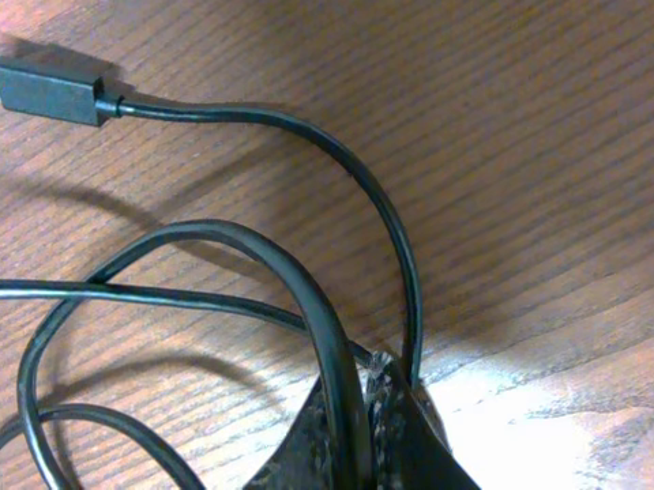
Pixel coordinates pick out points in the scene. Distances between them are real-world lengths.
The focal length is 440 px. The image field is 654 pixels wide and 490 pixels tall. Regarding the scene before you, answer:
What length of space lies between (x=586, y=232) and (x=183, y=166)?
0.120m

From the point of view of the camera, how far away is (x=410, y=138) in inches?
4.99

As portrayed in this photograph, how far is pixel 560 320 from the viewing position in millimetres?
121

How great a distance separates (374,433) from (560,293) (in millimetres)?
82

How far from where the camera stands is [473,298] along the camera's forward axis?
125mm

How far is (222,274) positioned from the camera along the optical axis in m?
0.136

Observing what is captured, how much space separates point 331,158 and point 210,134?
3.8 cm

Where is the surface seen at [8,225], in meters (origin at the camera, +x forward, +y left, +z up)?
(0.148, 0.103, 0.006)

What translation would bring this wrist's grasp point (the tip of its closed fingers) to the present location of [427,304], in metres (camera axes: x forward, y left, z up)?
(0.032, -0.025, 0.017)

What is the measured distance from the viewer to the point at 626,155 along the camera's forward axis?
11.7cm

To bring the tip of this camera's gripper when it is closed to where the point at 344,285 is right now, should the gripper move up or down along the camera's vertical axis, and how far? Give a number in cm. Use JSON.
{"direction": "up", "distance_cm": 2.3}

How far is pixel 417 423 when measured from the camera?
2.59 inches

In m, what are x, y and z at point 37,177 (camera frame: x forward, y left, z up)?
(0.146, 0.093, 0.022)

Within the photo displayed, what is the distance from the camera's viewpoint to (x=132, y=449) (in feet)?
0.467

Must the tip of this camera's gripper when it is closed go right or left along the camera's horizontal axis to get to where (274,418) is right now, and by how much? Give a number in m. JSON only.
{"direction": "left", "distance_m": 0.020}

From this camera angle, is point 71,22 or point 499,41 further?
point 71,22

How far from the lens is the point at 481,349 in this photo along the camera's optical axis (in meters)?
0.125

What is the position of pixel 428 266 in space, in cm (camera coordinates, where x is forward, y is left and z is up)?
(12.7, -3.0, -0.6)

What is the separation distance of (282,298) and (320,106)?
0.191 ft

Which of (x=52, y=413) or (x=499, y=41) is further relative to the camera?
(x=52, y=413)

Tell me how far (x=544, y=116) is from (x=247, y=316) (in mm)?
104

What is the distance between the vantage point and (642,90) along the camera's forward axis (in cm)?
11.6

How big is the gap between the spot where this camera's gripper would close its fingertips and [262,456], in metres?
0.057

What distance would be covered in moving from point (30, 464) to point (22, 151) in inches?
4.01
